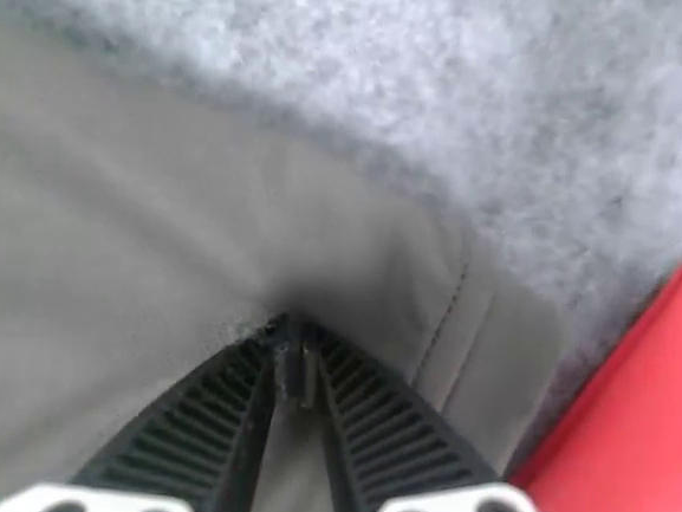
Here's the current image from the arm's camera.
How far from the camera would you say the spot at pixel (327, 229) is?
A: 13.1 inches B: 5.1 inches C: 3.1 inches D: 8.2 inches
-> B
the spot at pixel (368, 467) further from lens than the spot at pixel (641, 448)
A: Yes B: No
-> B
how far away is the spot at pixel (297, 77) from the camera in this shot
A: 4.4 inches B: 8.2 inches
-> A
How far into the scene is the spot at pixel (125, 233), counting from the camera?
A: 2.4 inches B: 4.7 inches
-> B
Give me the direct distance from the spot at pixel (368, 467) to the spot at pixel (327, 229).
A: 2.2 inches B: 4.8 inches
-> A
